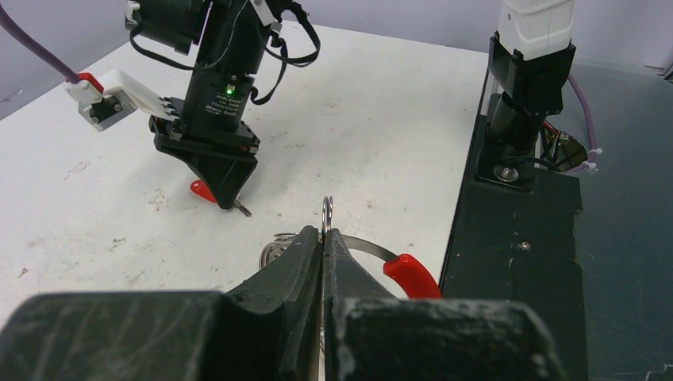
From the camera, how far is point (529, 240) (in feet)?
1.254

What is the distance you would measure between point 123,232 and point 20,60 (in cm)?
44.5

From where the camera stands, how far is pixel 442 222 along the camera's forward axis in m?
0.403

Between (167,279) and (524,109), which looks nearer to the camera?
(167,279)

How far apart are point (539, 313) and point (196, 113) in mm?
381

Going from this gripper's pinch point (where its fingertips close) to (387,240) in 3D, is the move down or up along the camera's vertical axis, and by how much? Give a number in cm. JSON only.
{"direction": "down", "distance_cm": 3.4}

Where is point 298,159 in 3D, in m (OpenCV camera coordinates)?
(-0.050, -0.048, 0.472)

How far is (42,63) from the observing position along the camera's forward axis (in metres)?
0.616

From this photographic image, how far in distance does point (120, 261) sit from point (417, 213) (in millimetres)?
342

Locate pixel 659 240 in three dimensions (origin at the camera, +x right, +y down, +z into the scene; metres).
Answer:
(0.363, 0.051, 0.380)

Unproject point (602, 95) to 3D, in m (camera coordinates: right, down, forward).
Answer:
(0.439, -0.162, 0.555)

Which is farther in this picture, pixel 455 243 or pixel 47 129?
pixel 47 129

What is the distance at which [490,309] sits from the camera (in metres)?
0.032

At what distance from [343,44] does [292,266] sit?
2.185 feet

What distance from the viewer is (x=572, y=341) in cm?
31.3

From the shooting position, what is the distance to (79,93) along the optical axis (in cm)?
27.6

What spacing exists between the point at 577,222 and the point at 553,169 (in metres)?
0.085

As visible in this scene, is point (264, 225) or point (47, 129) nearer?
point (264, 225)

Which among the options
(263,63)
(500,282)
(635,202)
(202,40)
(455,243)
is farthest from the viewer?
(263,63)

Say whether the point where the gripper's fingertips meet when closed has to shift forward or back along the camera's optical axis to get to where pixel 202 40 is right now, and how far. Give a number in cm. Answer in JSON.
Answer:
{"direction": "forward", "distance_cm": 15.5}

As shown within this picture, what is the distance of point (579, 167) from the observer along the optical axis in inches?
17.66

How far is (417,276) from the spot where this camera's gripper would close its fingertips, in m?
0.058

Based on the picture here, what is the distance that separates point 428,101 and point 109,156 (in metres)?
0.487

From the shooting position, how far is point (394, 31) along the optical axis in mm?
740

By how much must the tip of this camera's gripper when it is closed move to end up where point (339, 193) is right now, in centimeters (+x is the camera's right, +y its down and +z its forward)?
(1.1, -1.9, 28.4)

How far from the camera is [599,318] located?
326mm

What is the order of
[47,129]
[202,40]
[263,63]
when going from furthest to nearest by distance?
[263,63]
[47,129]
[202,40]
